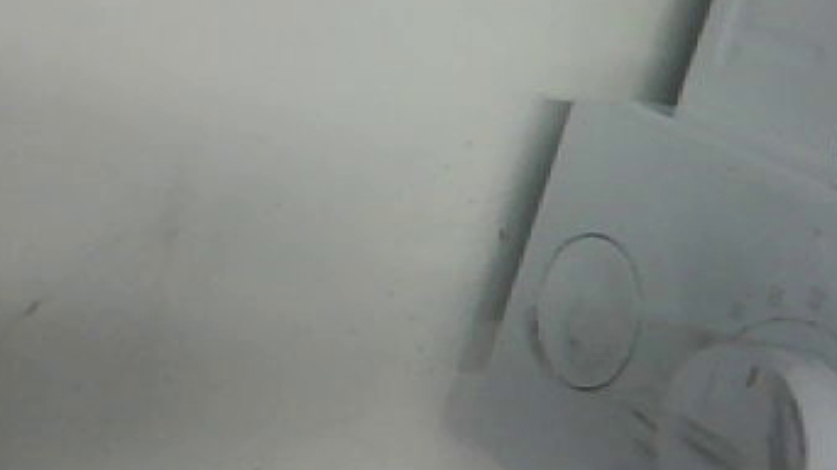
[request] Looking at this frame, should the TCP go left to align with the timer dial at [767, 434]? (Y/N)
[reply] N
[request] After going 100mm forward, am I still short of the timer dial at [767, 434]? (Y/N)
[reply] N
